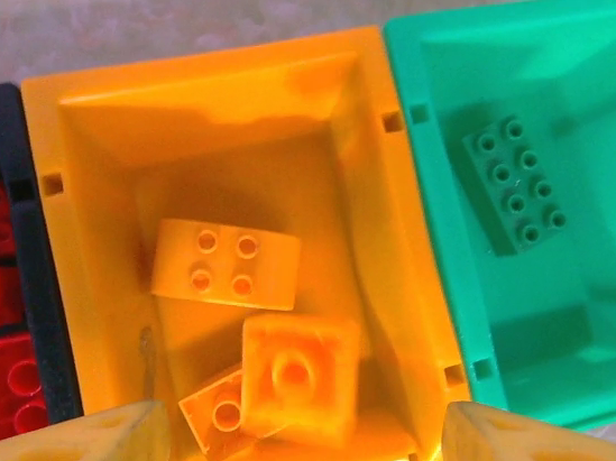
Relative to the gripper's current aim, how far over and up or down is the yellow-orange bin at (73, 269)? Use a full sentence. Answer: The end effector points straight at the yellow-orange bin at (73, 269) after shifting 2.8 inches to the left and 0.1 inches up.
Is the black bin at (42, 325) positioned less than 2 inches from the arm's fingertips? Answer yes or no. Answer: no
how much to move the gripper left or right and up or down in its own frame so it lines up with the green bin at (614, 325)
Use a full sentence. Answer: The in-plane displacement from the gripper axis to the green bin at (614, 325) amounts to 6.2 inches to the right and 2.6 inches down.
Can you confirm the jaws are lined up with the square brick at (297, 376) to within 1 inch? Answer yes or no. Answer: no
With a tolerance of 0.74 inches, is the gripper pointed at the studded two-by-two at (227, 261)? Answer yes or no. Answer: no
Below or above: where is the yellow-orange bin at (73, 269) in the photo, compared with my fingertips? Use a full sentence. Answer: The yellow-orange bin at (73, 269) appears above the fingertips in the photo.
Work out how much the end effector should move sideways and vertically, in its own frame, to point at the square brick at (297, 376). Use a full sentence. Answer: To line the gripper up with the square brick at (297, 376) in its own frame, it should move 0.1 inches to the left and 2.4 inches down.
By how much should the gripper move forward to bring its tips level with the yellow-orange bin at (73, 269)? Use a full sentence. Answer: Projected onto the approach axis, the distance from the fingertips to the yellow-orange bin at (73, 269) comes to 1.8 inches.
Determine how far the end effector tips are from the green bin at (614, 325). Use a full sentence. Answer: From the fingertips, the distance to the green bin at (614, 325) comes to 8.0 inches.
